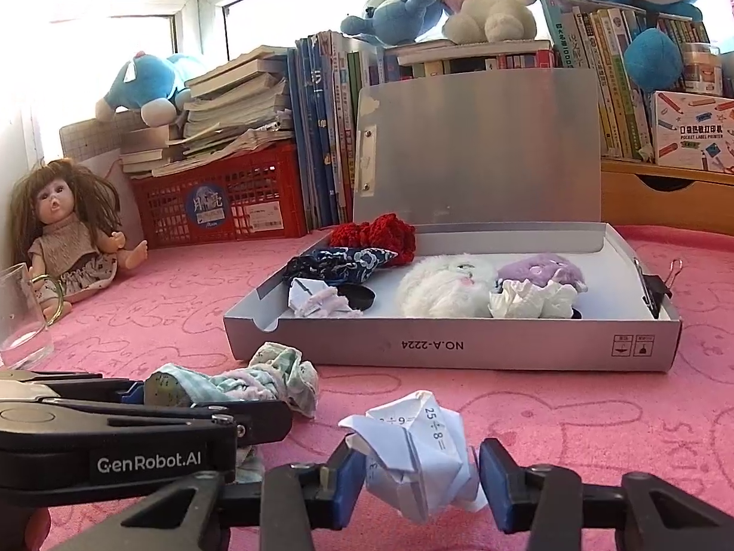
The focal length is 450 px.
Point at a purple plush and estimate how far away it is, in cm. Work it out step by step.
Pixel: (544, 267)
Opposite edges: (500, 268), (581, 271)
Apparent size = √((581 − 500)² + (271 − 268)²) = 81 px
Physical size ≈ 6.0 cm
Distance = focal length × physical size ÷ apparent size = 450 × 6.0 ÷ 81 = 33.3 cm
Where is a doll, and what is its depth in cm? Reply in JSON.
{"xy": [63, 211], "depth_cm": 47.8}
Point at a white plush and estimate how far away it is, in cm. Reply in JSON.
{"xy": [494, 14], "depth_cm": 48.4}
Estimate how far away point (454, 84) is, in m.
0.50
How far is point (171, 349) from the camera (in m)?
0.34
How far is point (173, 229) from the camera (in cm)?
70.3
